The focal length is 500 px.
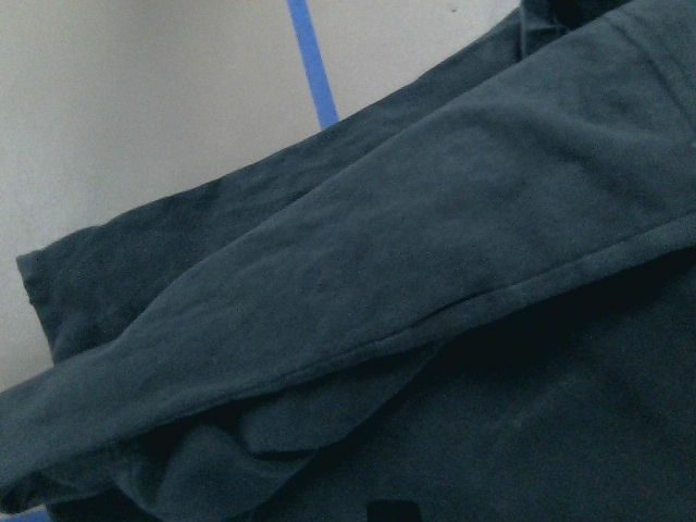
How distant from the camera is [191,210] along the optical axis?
23.2cm

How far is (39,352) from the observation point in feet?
0.84

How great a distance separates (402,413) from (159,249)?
0.13 meters

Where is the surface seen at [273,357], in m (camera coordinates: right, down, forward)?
(-0.025, 0.032, 0.166)

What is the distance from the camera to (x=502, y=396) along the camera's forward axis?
0.18m

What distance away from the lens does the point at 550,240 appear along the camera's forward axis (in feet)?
0.53

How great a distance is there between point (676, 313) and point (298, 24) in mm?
215

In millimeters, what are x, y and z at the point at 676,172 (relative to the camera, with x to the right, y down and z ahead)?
(108, -29, 165)

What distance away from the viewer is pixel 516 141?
0.579ft

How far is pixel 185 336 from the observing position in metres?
0.18

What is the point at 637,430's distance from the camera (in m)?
0.17

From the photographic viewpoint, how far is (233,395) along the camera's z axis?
0.539ft

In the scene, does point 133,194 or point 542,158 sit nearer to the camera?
point 542,158

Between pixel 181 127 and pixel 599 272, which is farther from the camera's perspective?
pixel 181 127

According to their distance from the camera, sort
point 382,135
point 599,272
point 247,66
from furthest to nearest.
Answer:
point 247,66, point 382,135, point 599,272

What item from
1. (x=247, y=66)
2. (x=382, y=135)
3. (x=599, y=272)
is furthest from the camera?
(x=247, y=66)

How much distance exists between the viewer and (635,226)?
16.2 cm

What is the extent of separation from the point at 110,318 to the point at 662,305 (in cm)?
21.9

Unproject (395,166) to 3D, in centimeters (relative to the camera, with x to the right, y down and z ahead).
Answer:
(1.7, -3.4, 18.7)

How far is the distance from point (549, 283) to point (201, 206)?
154mm

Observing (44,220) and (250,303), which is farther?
(44,220)

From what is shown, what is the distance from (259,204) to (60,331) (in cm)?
10.6
